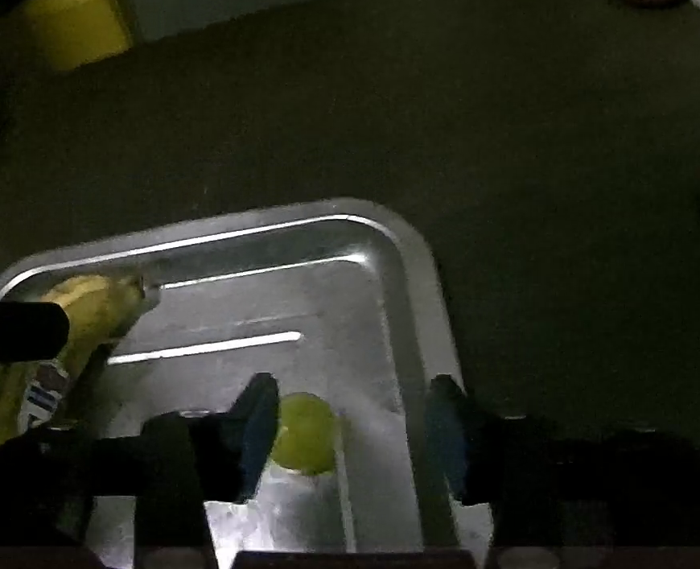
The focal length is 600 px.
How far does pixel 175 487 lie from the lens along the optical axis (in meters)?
0.076

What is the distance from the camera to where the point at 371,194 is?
0.271 m

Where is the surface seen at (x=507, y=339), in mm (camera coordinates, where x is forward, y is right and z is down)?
(223, 60, 21)

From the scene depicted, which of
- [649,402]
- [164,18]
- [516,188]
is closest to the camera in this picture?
[649,402]

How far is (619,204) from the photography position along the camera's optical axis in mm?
252

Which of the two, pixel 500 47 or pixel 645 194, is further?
pixel 500 47

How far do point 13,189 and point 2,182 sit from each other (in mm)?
15

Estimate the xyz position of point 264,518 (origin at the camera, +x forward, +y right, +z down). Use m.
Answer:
(0.194, -0.029, 0.080)

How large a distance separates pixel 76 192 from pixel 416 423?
0.713ft

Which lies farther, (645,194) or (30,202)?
(30,202)

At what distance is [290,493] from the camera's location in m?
0.198

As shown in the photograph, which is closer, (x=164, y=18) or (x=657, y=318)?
(x=657, y=318)

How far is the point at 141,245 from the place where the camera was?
0.249 metres

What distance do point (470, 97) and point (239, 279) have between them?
15.6 cm

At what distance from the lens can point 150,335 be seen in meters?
0.241

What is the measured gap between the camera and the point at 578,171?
0.266m

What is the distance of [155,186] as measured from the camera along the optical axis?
0.292 metres

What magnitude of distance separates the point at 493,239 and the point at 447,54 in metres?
0.138

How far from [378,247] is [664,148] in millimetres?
159

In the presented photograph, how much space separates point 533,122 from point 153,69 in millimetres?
236

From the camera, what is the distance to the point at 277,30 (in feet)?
1.184

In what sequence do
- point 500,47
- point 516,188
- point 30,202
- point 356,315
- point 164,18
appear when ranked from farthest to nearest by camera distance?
1. point 164,18
2. point 500,47
3. point 30,202
4. point 516,188
5. point 356,315

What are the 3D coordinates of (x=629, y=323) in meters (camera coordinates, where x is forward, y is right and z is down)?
(0.219, 0.110, 0.016)
